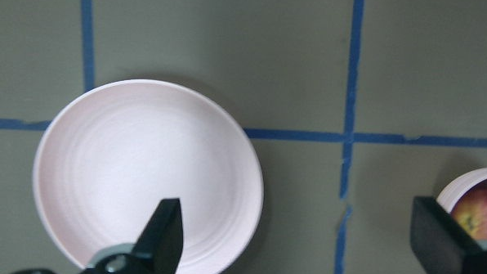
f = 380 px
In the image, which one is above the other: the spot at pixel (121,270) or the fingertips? The fingertips.
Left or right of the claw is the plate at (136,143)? left
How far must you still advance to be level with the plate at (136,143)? Roughly 19.0 centimetres.
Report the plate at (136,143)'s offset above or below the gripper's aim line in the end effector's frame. 2.5 centimetres down.
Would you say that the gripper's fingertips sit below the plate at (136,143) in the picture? Yes.
